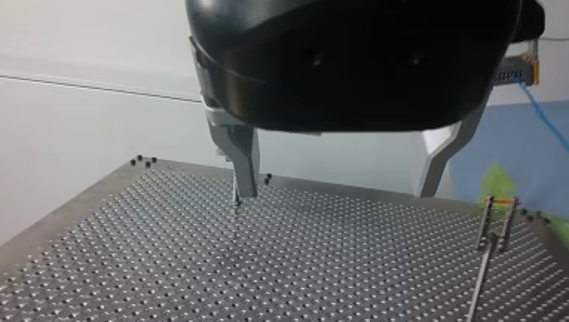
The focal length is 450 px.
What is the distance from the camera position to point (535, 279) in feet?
2.05

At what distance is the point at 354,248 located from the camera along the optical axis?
0.67 meters

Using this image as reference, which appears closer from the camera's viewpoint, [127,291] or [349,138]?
[127,291]

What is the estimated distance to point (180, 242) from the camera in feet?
2.10

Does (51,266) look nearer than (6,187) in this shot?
Yes

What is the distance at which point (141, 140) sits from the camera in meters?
1.46

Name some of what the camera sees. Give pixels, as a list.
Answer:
- clip [493,227]

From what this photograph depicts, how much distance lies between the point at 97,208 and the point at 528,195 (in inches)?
36.25

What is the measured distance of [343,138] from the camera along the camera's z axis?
1345 millimetres

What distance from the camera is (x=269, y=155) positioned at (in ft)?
4.59

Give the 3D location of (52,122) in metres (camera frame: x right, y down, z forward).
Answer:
(-0.742, -0.123, 1.485)

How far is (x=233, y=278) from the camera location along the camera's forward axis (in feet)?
1.87

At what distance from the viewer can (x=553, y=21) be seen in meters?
1.32

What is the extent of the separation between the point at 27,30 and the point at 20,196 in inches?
23.12

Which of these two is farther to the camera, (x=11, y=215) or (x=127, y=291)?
(x=11, y=215)

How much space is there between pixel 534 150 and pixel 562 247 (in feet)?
1.54

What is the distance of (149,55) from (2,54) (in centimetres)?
55.5

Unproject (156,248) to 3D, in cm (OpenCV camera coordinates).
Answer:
(-17.4, 12.0, 62.2)
